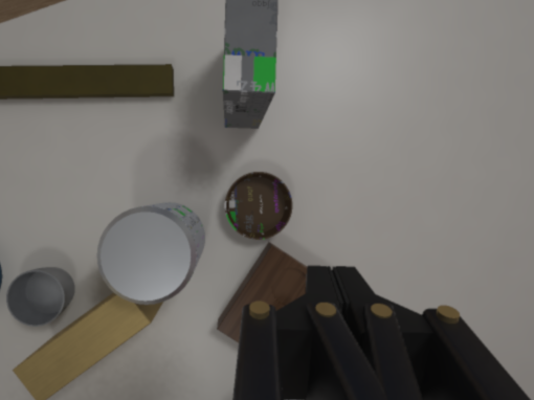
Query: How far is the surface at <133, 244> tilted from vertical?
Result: 90 degrees
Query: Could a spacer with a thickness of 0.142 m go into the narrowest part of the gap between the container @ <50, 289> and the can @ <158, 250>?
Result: nope
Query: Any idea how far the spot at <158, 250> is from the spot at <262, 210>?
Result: 0.140 m
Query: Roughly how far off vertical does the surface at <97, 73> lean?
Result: 90 degrees
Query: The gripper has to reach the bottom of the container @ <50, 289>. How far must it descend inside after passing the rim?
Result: 0.025 m
